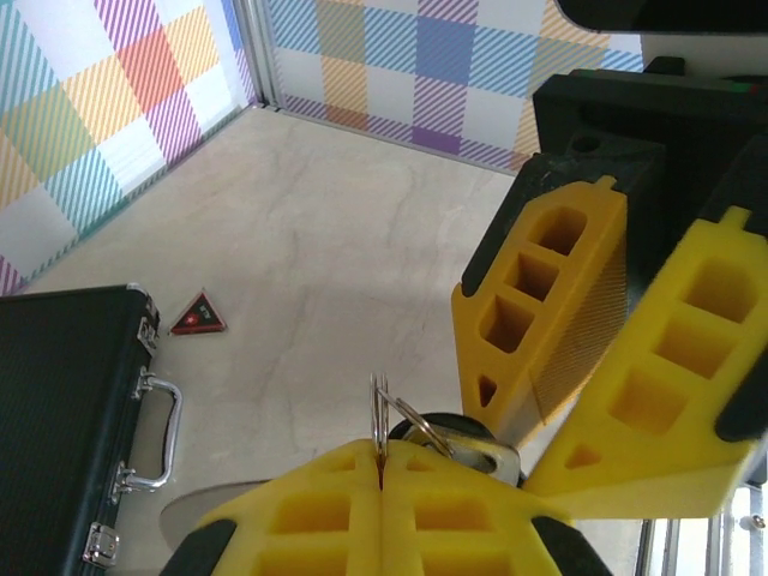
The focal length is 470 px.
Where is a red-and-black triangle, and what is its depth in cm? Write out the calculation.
Location: (201, 318)
Edges: (177, 334), (214, 309)
Size in the image = sqrt((214 - 177)**2 + (334 - 309)**2) = 45 px
True size ~ 4.7 cm
Depth = focal length * true size / size in the image = 470 * 4.7 / 45 = 49.1 cm
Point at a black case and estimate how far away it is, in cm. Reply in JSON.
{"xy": [78, 347], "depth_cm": 44.0}
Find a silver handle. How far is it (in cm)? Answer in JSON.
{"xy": [126, 483], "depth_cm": 39.4}
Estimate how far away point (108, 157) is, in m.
0.65
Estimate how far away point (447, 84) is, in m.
0.73
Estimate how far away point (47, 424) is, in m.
0.39
